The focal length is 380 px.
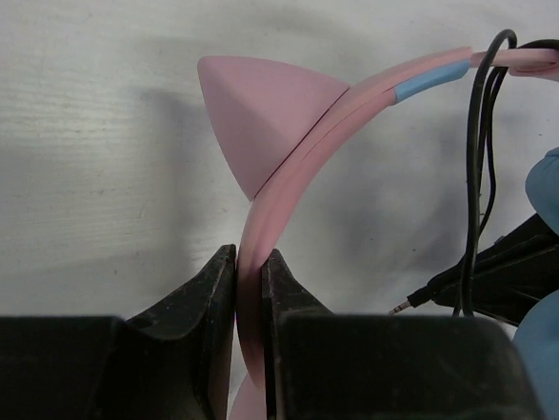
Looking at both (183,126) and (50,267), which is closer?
(50,267)

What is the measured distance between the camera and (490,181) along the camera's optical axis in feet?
1.054

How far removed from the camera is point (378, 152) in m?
0.237

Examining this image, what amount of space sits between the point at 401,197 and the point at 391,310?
0.080m

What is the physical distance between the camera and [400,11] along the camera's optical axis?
23.3 cm

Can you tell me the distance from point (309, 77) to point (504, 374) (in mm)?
107

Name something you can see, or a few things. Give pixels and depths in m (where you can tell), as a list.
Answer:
- pink headband (281, 187): 0.117 m
- cable (476, 125)
- cat ear (252, 115): 0.119 m

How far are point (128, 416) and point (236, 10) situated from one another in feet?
0.567

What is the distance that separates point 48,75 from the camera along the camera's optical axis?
13.0 cm

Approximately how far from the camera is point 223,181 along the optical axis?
176 millimetres

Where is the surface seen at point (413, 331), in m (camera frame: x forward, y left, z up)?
(0.035, -0.012, -0.011)

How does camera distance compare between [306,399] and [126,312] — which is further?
[126,312]

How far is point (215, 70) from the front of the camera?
12.3 cm

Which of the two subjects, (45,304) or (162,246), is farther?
(162,246)

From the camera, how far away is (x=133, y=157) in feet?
0.496

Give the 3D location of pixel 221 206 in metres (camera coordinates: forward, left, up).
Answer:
(0.178, 0.028, 0.002)

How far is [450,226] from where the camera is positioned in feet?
0.970

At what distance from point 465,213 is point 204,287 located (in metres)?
0.267
